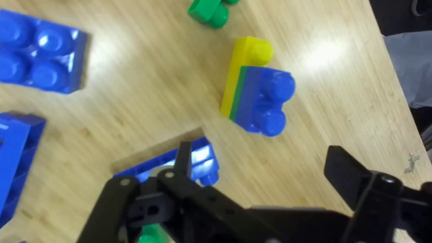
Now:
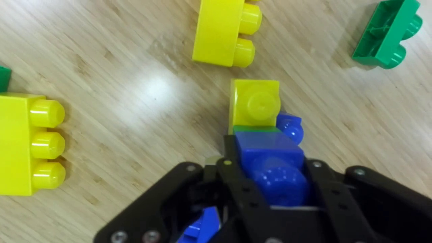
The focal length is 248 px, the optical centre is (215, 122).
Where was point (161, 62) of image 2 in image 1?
out of view
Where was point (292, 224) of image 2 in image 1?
on the gripper
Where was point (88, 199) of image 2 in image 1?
out of view
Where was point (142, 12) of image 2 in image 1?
out of view
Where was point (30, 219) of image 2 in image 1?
out of view
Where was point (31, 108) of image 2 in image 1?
out of view
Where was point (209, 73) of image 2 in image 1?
out of view
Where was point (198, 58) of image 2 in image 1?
out of view
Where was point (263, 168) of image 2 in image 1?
moved
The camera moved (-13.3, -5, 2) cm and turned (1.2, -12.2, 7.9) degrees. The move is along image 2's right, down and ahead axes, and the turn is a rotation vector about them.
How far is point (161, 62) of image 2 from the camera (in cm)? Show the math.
Same point in image 1: out of view, so can't triangulate
Depth ≈ 25.2 cm
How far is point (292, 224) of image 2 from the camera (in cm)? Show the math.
Same point in image 1: it moves with the camera, so can't triangulate
Depth ≈ 8.8 cm
